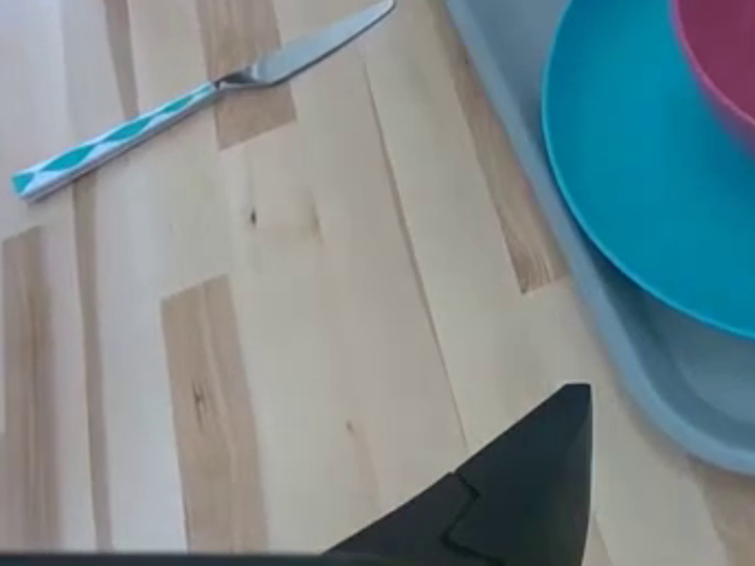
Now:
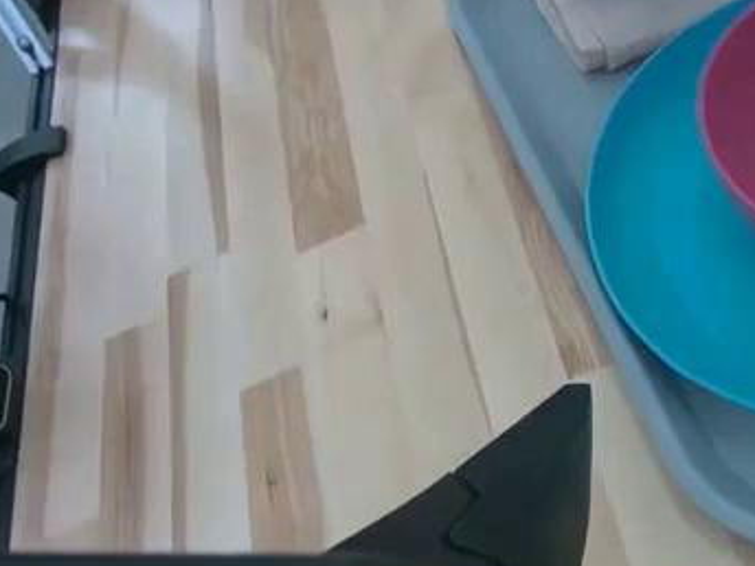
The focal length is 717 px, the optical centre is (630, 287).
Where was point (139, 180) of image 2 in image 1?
[32, 61]
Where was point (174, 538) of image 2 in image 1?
[92, 456]
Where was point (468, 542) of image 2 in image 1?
on the gripper
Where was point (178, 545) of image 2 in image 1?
[97, 463]
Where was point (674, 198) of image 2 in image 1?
[641, 99]
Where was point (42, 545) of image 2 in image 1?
out of view
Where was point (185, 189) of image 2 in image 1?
[88, 73]
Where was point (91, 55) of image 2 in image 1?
out of view
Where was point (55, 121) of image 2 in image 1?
out of view
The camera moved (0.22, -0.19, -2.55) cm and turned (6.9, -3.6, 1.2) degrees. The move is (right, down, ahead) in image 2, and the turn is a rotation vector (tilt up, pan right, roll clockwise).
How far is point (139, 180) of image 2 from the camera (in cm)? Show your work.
Match in image 1: (32, 61)
Lens distortion: too large to triangulate
Estimated depth ≈ 49.4 cm
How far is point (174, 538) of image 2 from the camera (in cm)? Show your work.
Match in image 1: (92, 456)
Lens distortion: too large to triangulate
Estimated depth ≈ 36.5 cm
